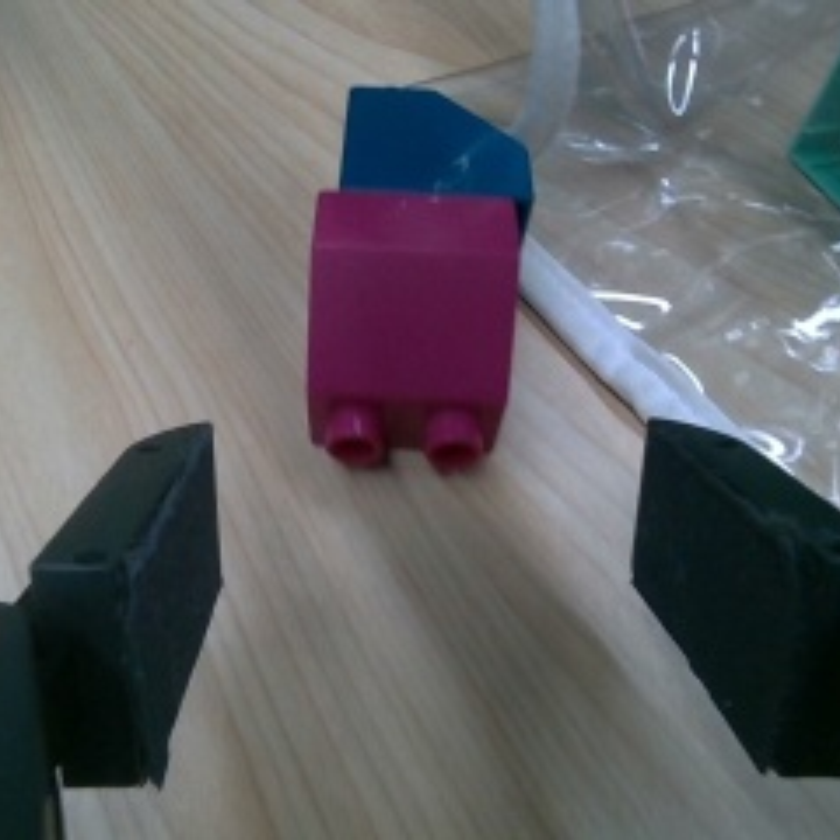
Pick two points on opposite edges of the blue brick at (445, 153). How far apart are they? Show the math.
Actual span ≈ 3.2 cm
Edges: (348, 131), (531, 174)
Span in the image = √((531 - 348)² + (174 - 131)²) = 188 px
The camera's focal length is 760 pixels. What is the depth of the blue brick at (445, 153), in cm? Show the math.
Depth = focal length × actual span / span in the image = 760 × 3.2 / 188 = 12.9 cm
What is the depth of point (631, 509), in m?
0.13
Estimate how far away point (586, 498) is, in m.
0.13
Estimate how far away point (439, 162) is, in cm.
12.6
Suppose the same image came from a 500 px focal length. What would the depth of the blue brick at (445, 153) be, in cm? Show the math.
Depth = focal length × actual span / span in the image = 500 × 3.2 / 188 = 8.5 cm
